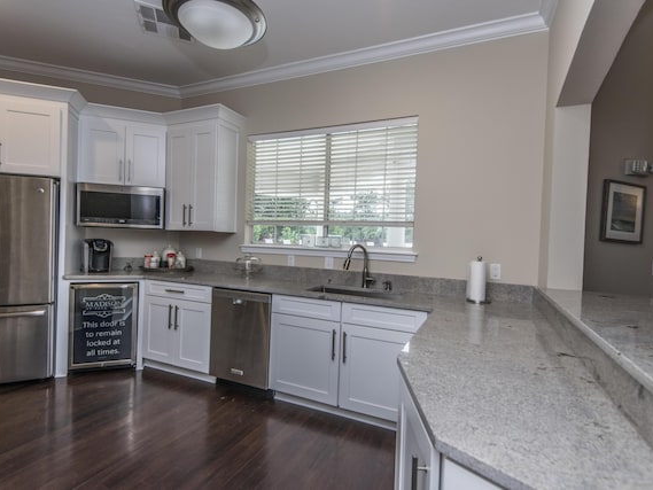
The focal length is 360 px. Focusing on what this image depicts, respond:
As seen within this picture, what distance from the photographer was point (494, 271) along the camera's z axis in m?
2.58

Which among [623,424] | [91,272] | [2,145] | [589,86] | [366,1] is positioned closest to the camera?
[623,424]

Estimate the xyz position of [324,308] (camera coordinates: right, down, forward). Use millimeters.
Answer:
(-16, 457, 2580)

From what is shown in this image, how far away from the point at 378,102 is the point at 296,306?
1.80 m

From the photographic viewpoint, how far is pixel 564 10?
194 centimetres

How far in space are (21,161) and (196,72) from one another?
1705 mm

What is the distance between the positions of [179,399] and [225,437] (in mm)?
687

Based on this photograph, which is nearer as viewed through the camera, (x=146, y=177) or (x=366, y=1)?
(x=366, y=1)

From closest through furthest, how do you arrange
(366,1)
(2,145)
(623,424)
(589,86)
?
(623,424)
(589,86)
(366,1)
(2,145)

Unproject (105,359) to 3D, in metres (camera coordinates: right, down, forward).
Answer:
(-1.99, 1.03, 3.20)

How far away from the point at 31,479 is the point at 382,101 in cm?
329

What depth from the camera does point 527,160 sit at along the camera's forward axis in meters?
2.49

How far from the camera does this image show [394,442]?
7.41 ft

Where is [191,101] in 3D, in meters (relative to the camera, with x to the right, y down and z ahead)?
(-1.50, -1.59, 3.95)

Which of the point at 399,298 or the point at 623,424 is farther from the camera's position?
the point at 399,298

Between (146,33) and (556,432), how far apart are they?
358 centimetres

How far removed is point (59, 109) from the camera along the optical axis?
3.00 meters

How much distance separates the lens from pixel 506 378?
1.10m

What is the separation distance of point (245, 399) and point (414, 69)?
2.93 metres

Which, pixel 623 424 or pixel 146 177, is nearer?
pixel 623 424

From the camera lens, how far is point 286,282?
10.4 ft

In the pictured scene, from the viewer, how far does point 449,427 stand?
811 millimetres

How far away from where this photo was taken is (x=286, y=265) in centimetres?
335
